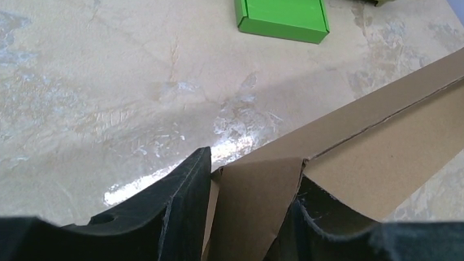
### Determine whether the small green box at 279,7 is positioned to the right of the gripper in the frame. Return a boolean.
true

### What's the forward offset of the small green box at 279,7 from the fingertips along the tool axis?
28.8 centimetres

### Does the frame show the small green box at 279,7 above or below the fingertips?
above

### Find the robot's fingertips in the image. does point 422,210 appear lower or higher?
lower

